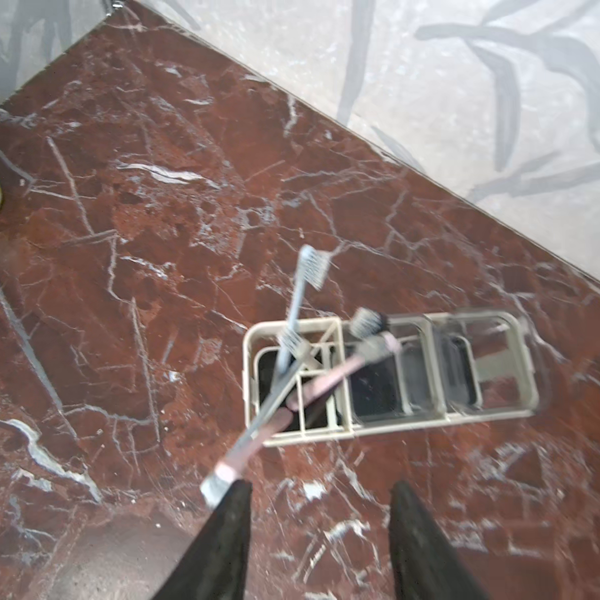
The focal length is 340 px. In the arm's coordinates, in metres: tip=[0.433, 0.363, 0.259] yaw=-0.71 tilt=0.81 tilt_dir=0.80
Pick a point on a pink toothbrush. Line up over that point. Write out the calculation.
Pink toothbrush: pixel (337, 374)
Going straight down, the gripper lands at: (300, 451)
Error right in the picture ≈ 0.020 m
Error up in the picture ≈ 0.050 m
Picture right, in the arm's axes = (cos(yaw), sin(yaw)) = (cos(-0.71), sin(-0.71)) = (0.758, -0.652)
Picture up, in the arm's axes = (-sin(yaw), cos(yaw)) = (0.652, 0.758)
Move = error right × picture right + error up × picture up = 0.020 × (0.758, -0.652) + 0.050 × (0.652, 0.758) = (0.048, 0.025) m
Goal = tip + move = (0.433, 0.363) + (0.048, 0.025) = (0.481, 0.388) m
Distance to move = √(0.048² + 0.025²) = 0.054 m
Already lined up (within 0.02 m)? 0.054 ≥ 0.02, so no
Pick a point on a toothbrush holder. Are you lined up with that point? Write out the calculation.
Toothbrush holder: pixel (493, 410)
Going straight down, the gripper lands at: (300, 451)
Error right in the picture ≈ 0.151 m
Error up in the picture ≈ 0.033 m
Picture right, in the arm's axes = (cos(yaw), sin(yaw)) = (cos(-0.71), sin(-0.71)) = (0.758, -0.652)
Picture up, in the arm's axes = (-sin(yaw), cos(yaw)) = (0.652, 0.758)
Move = error right × picture right + error up × picture up = 0.151 × (0.758, -0.652) + 0.033 × (0.652, 0.758) = (0.136, -0.073) m
Goal = tip + move = (0.433, 0.363) + (0.136, -0.073) = (0.569, 0.290) m
Distance to move = √(0.136² + (-0.073)²) = 0.154 m
Lined up (within 0.02 m)? 0.154 ≥ 0.02, so no
